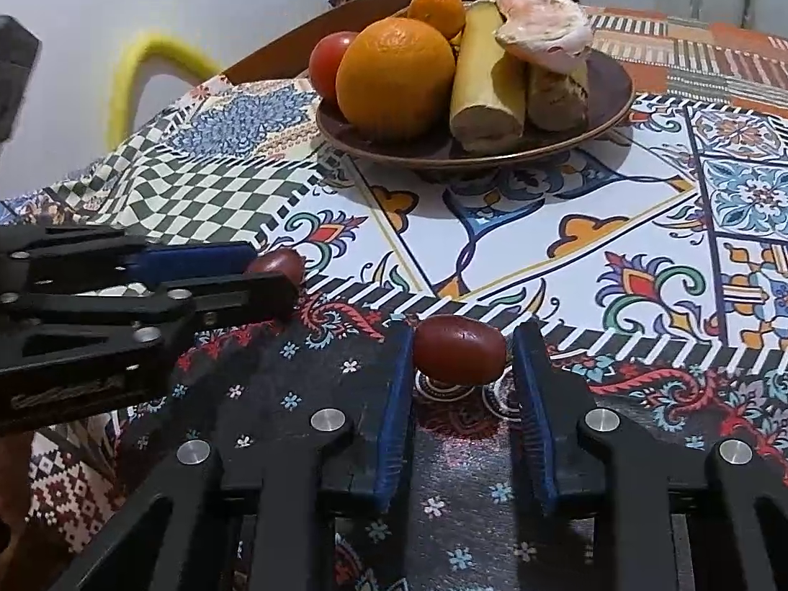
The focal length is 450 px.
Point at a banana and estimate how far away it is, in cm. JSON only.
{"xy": [483, 89], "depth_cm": 20.2}
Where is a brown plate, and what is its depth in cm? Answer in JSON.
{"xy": [608, 110], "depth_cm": 22.7}
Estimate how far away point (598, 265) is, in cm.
17.5
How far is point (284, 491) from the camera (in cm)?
5.7
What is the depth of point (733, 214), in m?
0.186
